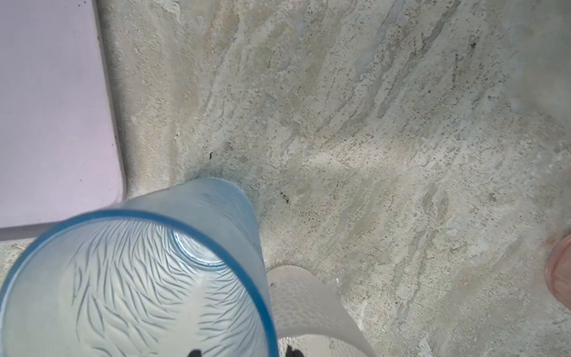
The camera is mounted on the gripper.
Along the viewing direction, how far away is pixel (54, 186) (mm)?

Approximately 199 millimetres.

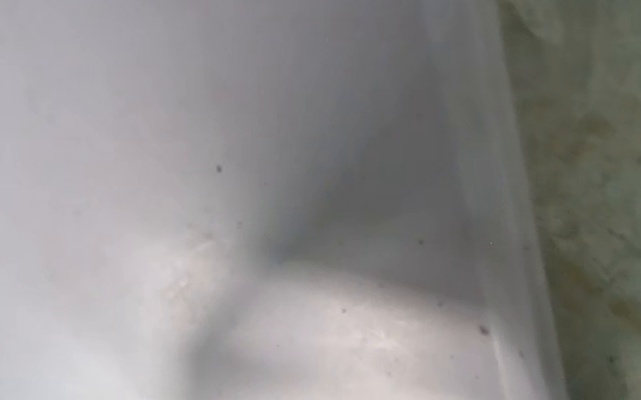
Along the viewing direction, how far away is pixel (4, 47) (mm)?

Approximately 88 millimetres.

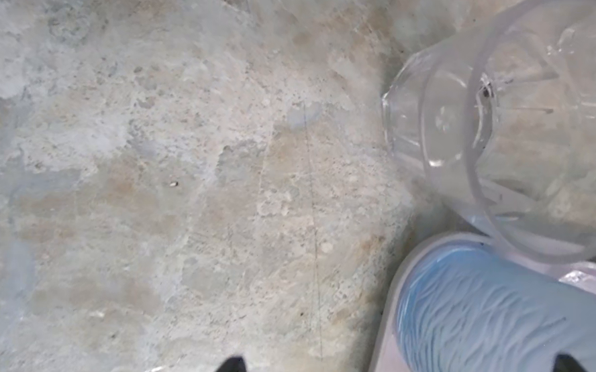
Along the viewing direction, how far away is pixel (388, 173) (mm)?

Approximately 217 millimetres.

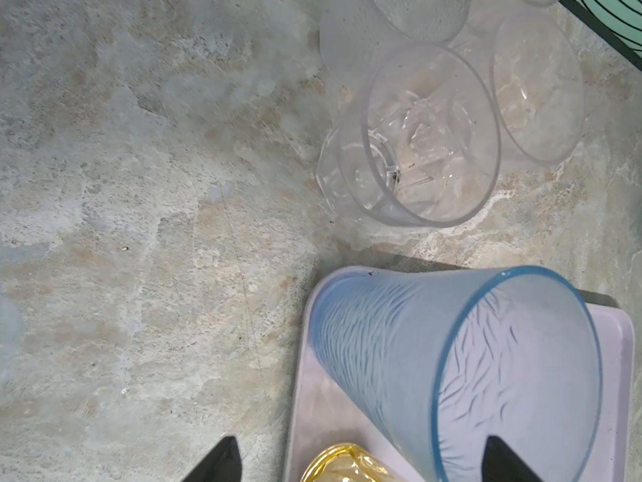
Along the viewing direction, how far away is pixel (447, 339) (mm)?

Approximately 100 millimetres.

